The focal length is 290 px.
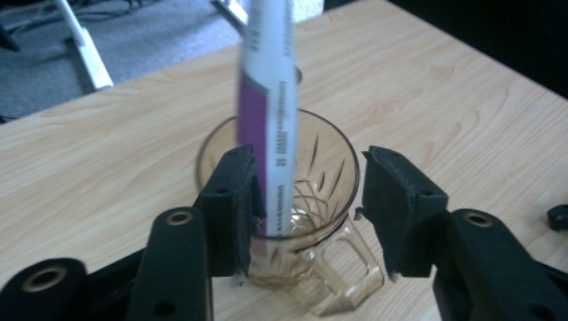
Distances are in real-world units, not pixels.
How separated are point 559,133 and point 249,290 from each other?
0.346m

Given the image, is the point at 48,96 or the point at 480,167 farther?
the point at 48,96

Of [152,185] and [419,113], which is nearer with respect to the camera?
[152,185]

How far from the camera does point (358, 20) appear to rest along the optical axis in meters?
0.415

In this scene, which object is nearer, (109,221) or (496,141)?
(109,221)

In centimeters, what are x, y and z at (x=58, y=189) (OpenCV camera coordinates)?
(-18.6, 2.3, 23.7)

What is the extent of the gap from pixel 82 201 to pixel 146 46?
135.9 centimetres

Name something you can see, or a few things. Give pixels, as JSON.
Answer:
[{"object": "amber glass mug", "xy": [302, 201]}]

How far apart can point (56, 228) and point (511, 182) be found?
38.1cm

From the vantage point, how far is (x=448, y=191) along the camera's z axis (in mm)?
252

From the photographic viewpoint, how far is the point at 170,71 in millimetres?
332

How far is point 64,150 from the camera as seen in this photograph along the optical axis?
0.856 ft

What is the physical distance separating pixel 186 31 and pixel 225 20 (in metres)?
0.213

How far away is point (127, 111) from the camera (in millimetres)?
292

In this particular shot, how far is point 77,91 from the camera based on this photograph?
1.171 m

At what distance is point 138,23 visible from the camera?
1.476 meters

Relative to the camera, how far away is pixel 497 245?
60mm

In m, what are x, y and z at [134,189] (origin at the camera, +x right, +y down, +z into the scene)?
(-0.124, 0.024, 0.240)
